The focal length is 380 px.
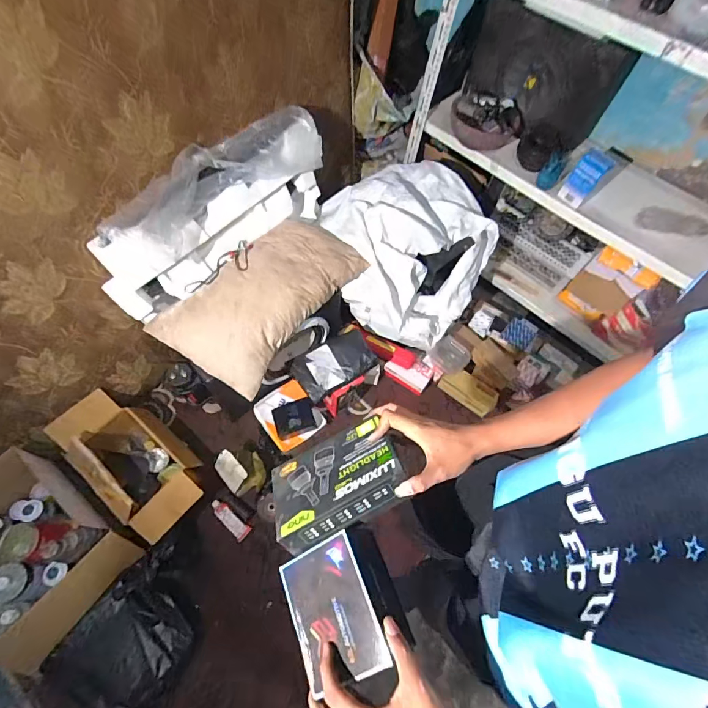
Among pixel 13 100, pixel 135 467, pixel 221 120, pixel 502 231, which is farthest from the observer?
pixel 502 231

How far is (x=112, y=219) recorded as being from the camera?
0.939m

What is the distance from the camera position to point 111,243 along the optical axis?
3.159 feet

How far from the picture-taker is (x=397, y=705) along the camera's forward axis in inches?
14.92

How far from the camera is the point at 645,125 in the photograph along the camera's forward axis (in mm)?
1340

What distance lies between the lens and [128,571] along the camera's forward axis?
111.2 cm

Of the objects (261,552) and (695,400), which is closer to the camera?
(695,400)

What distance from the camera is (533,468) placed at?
36.5 cm

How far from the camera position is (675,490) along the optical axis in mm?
224

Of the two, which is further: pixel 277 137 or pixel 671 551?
pixel 277 137

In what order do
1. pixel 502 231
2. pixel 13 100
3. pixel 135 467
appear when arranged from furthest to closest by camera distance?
pixel 502 231, pixel 135 467, pixel 13 100

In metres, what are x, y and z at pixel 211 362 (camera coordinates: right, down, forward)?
(-0.409, 0.024, 1.100)

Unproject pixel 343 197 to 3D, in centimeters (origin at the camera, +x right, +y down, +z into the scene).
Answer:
(-3.9, -56.4, 137.8)

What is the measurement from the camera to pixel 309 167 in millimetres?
1223

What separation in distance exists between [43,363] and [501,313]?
5.453 ft

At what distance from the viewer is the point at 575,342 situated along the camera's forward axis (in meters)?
1.593

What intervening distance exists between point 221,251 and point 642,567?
1.229 meters

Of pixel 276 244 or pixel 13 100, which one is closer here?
pixel 13 100

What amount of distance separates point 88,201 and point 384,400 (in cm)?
114.9

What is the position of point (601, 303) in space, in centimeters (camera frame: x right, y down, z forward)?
(103.2, -21.1, 159.3)

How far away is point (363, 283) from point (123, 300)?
2.407ft

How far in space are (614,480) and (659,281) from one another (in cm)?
131.4

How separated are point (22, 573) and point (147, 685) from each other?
0.462 m
